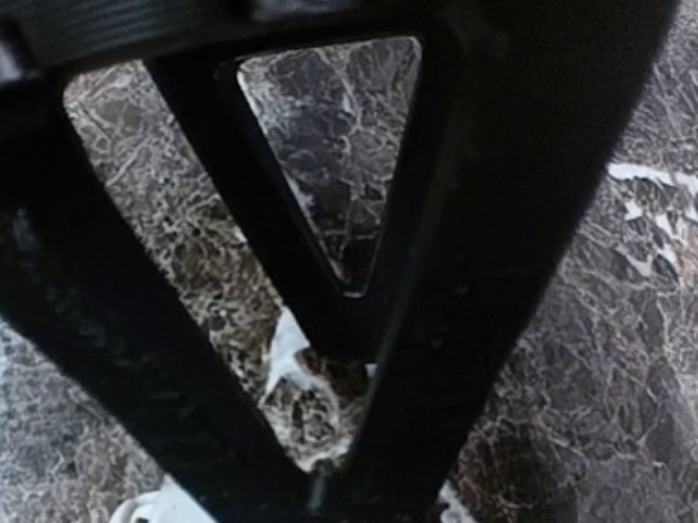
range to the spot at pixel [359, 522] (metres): 0.064
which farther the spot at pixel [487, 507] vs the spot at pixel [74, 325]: spot at pixel [487, 507]
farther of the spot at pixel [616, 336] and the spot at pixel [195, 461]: spot at pixel [616, 336]
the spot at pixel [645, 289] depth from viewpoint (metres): 0.156
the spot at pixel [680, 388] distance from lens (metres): 0.145
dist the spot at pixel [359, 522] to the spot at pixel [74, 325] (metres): 0.036
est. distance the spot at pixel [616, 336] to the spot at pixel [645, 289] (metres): 0.019
